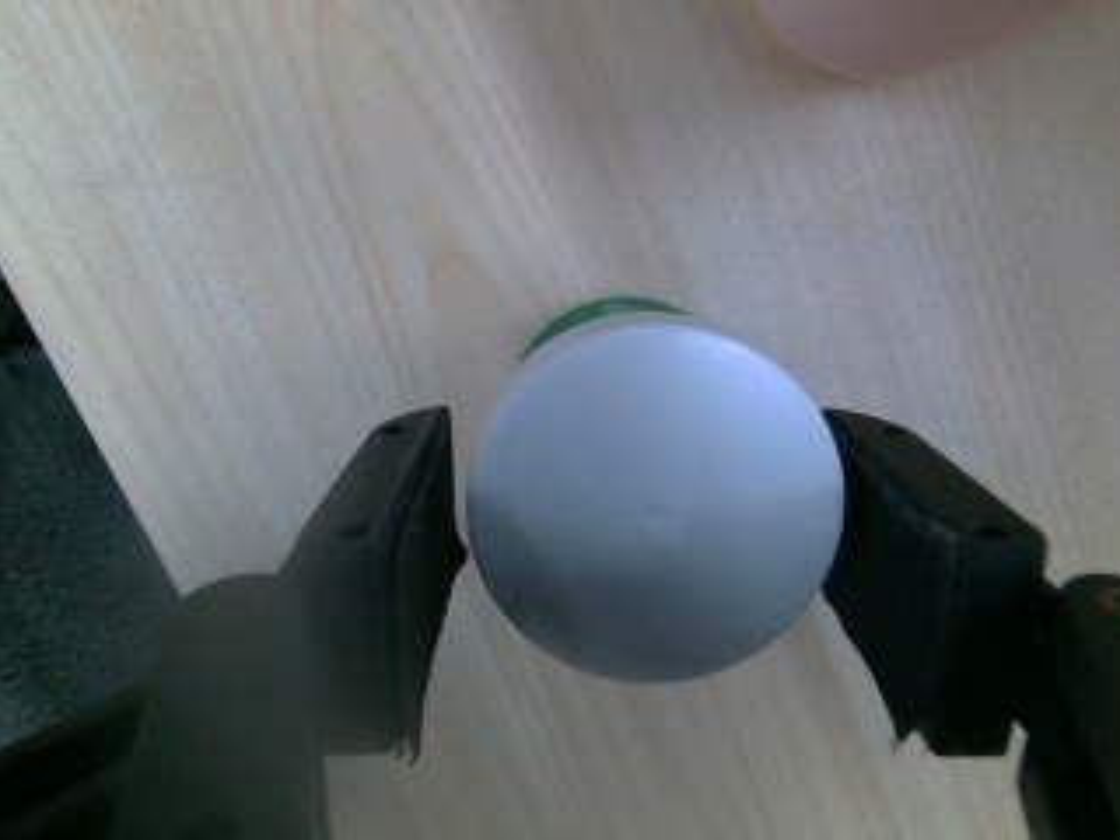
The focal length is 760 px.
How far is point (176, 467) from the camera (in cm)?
13.8
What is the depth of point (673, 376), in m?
0.075
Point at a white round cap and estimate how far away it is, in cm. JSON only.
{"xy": [656, 481], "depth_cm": 7.5}
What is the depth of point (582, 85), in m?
0.123
